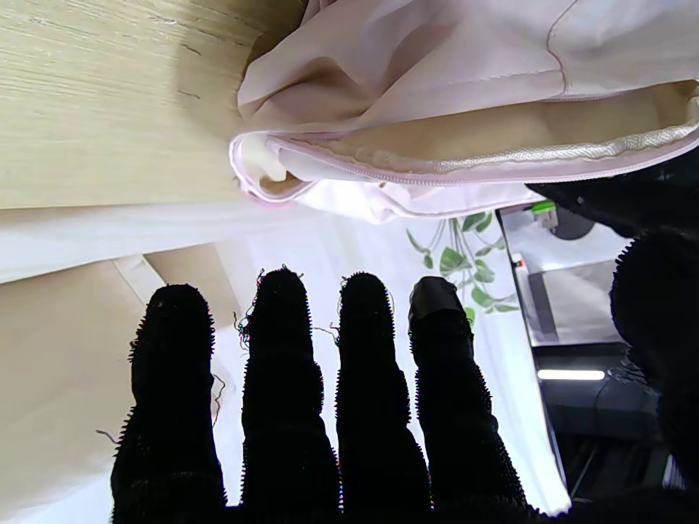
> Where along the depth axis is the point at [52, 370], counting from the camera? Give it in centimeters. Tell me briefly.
The estimated depth of the point at [52, 370] from the camera is 40.8 centimeters.
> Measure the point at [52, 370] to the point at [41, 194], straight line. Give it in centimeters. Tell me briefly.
A string stretched from the point at [52, 370] to the point at [41, 194] would measure 17.4 centimeters.
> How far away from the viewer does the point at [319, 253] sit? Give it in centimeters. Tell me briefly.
The distance between the lens and the point at [319, 253] is 70.3 centimeters.
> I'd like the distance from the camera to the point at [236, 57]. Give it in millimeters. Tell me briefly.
The point at [236, 57] lies at roughly 237 millimeters from the camera.
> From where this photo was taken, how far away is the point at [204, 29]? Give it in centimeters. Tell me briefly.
From where the picture was taken, the point at [204, 29] is about 20.6 centimeters away.
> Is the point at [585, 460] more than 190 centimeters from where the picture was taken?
yes
